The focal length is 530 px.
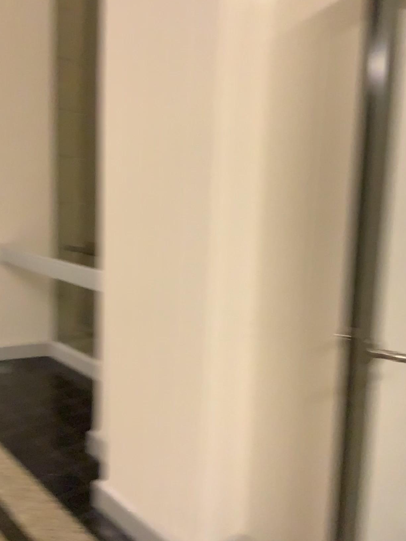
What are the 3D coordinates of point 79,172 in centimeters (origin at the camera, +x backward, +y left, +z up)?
(-459, 107, 84)

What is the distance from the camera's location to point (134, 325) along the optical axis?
2.19 metres

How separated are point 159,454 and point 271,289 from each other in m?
0.81

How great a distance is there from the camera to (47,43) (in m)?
4.24

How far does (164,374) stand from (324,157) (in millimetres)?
1001

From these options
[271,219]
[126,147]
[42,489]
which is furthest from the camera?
[42,489]

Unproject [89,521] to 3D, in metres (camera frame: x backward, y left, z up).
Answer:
(-2.37, 0.50, -1.11)

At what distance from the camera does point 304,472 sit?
6.14ft

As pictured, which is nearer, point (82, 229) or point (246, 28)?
point (246, 28)

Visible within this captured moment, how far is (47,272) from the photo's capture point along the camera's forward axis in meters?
3.64

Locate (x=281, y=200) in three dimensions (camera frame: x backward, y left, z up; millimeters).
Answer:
(-1869, -276, 247)

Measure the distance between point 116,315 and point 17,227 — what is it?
7.85 ft

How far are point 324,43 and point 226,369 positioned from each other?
45.1 inches

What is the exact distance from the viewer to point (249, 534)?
6.84 feet

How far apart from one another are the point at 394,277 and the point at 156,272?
34.2 inches

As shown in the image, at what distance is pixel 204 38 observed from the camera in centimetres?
177

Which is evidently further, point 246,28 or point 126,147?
point 126,147

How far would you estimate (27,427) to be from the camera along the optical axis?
3.21 metres

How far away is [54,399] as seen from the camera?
3634mm

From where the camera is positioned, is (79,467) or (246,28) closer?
(246,28)

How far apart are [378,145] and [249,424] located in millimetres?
1180

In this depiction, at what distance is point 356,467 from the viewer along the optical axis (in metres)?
1.48

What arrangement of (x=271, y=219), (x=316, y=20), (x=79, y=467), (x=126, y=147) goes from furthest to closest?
1. (x=79, y=467)
2. (x=126, y=147)
3. (x=271, y=219)
4. (x=316, y=20)
